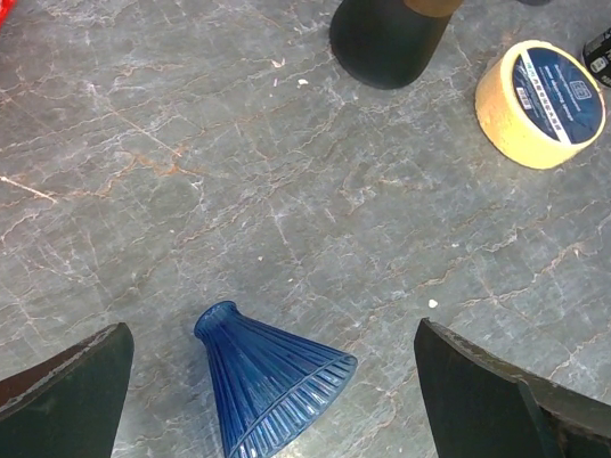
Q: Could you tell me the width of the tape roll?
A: Close to 10.1cm.
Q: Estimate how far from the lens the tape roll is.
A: It's roughly 40.7cm from the lens.
